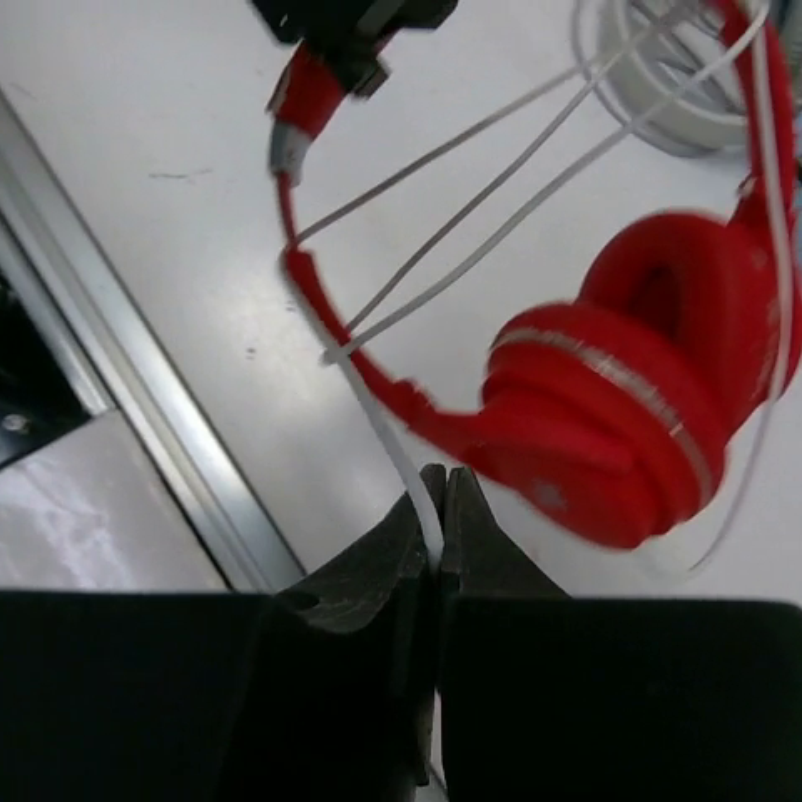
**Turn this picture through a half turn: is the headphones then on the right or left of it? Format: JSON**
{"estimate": "left"}

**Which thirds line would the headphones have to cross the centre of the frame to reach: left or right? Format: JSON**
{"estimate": "left"}

